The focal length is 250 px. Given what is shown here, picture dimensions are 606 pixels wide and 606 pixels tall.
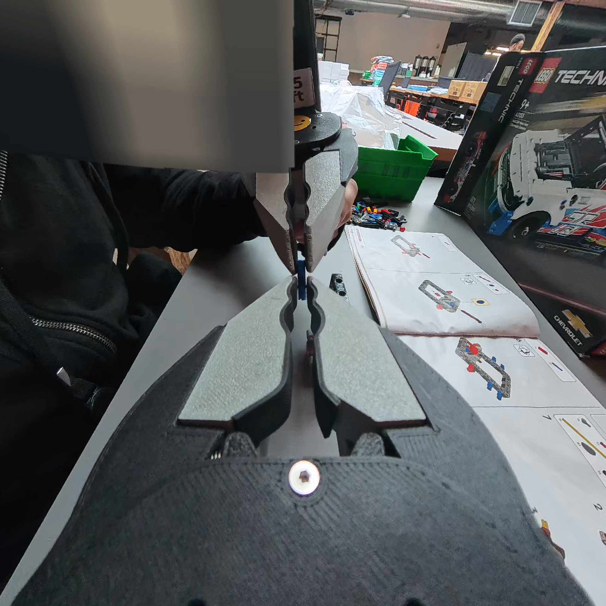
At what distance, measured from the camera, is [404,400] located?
0.228 ft

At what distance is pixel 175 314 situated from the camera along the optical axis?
0.282 meters

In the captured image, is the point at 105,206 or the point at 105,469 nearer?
the point at 105,469

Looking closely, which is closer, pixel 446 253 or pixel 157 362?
pixel 157 362

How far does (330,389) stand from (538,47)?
25.778 ft

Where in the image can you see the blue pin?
(301, 278)

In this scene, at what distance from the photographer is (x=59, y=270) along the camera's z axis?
228 millimetres

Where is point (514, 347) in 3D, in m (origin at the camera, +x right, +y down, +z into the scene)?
(0.235, 0.050, 0.282)

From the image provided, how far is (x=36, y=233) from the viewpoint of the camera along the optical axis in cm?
21.2

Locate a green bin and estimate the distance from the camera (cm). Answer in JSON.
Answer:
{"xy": [393, 170], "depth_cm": 55.0}

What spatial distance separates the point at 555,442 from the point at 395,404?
247mm

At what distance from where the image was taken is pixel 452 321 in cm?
29.9

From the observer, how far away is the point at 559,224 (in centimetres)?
33.6

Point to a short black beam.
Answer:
(339, 285)

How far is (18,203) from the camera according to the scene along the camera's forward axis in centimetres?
20.2

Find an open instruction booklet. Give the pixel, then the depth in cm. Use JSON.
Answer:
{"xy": [426, 278], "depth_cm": 36.8}

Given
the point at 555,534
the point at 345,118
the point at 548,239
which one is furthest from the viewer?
the point at 345,118

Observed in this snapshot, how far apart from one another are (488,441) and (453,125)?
4447mm

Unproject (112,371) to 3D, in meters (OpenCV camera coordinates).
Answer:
(-0.188, 0.068, 0.252)

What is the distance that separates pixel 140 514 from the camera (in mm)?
45

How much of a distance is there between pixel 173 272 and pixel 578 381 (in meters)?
0.470
